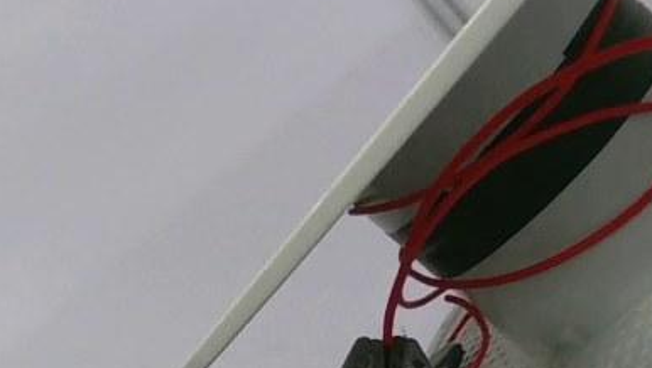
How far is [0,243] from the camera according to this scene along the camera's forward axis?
652 millimetres

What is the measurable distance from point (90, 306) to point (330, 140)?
28.7 centimetres

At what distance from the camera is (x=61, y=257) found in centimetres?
66.3

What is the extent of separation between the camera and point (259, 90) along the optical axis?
2.503ft

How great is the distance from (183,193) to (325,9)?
0.257 meters

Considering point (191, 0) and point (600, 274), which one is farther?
point (191, 0)

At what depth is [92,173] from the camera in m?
0.691

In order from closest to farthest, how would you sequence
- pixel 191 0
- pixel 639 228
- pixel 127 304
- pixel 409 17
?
pixel 639 228 → pixel 127 304 → pixel 191 0 → pixel 409 17

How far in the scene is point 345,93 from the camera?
79.1cm

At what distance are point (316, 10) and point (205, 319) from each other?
0.350 metres

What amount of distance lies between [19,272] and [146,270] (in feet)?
0.345

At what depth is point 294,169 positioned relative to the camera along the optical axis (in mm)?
752

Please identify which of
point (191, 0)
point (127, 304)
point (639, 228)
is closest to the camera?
point (639, 228)

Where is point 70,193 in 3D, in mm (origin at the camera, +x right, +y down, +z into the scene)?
(-229, 11, 680)

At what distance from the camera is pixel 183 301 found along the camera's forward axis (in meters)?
0.684

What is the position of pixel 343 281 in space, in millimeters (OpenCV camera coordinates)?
(19, 100, 735)

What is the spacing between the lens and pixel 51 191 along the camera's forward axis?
26.59 inches

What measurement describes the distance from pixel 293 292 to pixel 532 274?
0.575 metres

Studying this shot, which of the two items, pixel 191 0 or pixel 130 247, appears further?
pixel 191 0

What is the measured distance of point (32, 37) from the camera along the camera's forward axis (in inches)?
27.89

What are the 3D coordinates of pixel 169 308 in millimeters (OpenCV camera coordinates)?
(-143, 116, 677)

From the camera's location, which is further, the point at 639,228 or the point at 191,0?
the point at 191,0

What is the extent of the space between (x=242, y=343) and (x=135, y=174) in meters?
0.187
